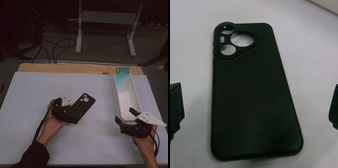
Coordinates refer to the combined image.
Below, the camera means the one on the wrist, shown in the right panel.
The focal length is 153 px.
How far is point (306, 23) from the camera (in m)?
0.219
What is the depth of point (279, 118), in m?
0.134
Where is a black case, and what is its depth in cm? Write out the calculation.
Pixel: (252, 92)
Opposite edges: (212, 91), (290, 91)
Size in the image = 290 - 212 = 78 px
Actual size ≈ 7.6 cm
Distance from the camera = focal length · actual size / size in the image = 153 · 7.6 / 78 = 14.9 cm
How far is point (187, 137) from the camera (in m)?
0.134
